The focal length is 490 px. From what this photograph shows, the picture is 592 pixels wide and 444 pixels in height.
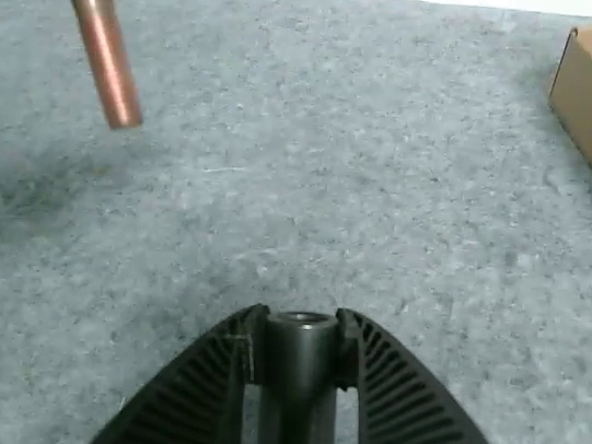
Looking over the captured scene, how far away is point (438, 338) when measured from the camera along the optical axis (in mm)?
213

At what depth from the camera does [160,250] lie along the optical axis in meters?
0.27

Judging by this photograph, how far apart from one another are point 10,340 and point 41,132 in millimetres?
165

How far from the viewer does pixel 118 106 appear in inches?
5.07

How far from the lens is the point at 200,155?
1.037 ft

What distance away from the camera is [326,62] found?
37.2 cm

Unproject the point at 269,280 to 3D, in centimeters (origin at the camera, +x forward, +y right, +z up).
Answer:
(24.6, -1.3, -2.9)

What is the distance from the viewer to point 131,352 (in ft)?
0.75

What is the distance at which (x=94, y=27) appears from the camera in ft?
0.41

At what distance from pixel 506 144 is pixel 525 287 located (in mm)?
103

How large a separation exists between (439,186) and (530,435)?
5.40 inches

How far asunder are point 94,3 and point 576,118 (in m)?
0.26

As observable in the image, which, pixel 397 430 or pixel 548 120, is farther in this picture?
pixel 548 120

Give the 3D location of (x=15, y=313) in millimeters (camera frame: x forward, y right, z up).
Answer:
(252, -137, -45)

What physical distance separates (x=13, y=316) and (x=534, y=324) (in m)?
0.25

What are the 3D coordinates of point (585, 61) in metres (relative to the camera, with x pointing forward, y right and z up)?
(0.263, 0.159, 0.088)

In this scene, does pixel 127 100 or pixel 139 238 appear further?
pixel 139 238

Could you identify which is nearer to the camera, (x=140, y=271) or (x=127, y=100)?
(x=127, y=100)

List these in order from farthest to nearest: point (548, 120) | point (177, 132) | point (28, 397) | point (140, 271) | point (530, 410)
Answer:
1. point (177, 132)
2. point (548, 120)
3. point (140, 271)
4. point (28, 397)
5. point (530, 410)

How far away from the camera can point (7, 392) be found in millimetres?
224

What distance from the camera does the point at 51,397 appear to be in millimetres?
220

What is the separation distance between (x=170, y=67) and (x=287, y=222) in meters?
0.19

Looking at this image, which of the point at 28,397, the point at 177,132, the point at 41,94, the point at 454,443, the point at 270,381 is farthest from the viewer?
the point at 41,94
